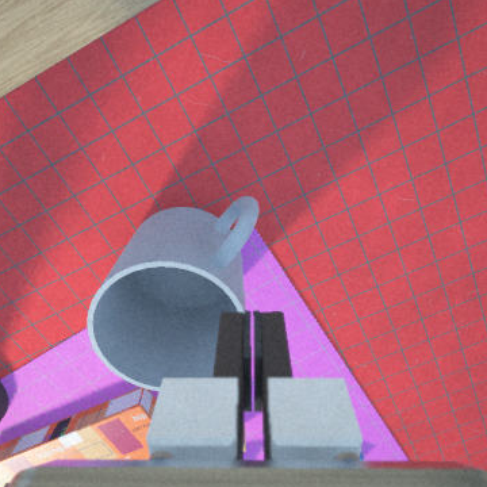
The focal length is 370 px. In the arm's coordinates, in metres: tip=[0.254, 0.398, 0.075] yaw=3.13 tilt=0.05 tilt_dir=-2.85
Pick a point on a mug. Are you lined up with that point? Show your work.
Mug: pixel (172, 302)
Where the gripper would land: (239, 205)
Offset right in the picture ≈ -0.057 m
Offset up in the picture ≈ -0.079 m
Picture right, in the arm's axes = (cos(yaw), sin(yaw)) = (cos(3.13), sin(3.13)) = (-1.000, 0.012)
Picture up, in the arm's axes = (-sin(yaw), cos(yaw)) = (-0.012, -1.000)
Move = offset right · picture right + offset up · picture up = -0.057 · (-1.000, 0.012) + (-0.079) · (-0.012, -1.000) = (0.058, 0.078) m
Goal = tip + move = (0.254, 0.398) + (0.058, 0.078) = (0.312, 0.476) m
Distance to move = √(0.058² + 0.078²) = 0.097 m
Lined up (within 0.02 m)? 0.097 ≥ 0.02, so no
